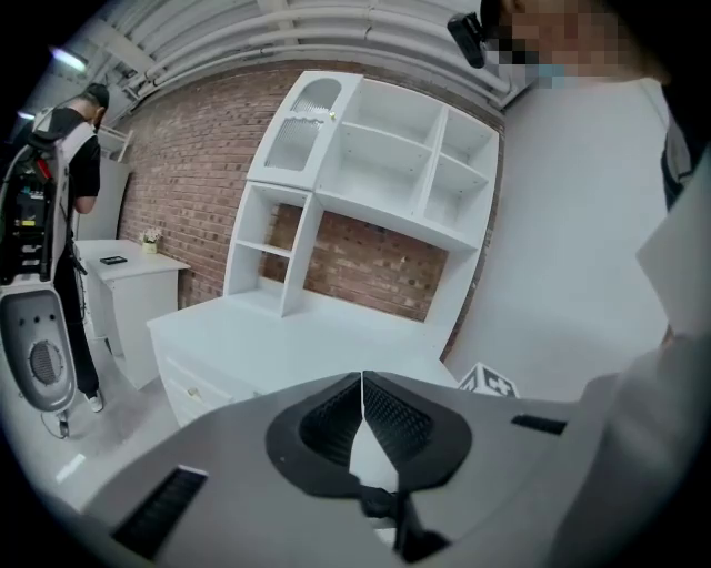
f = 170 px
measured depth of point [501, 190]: 32.6 inches.
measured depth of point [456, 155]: 29.1 inches.
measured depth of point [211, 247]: 34.8 inches.
